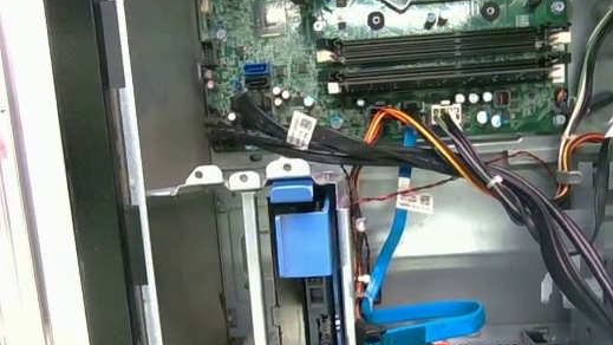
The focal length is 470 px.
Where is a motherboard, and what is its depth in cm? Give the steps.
Position in the image: (341, 25)
Opposite edges: (200, 34), (567, 34)
Span in the image = 567 − 200 = 367 px
Actual span ≈ 24.0 cm
Distance = focal length × actual span / span in the image = 470 × 24.0 / 367 = 30.7 cm
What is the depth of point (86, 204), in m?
0.176
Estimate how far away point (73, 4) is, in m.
0.167
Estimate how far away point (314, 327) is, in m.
0.200
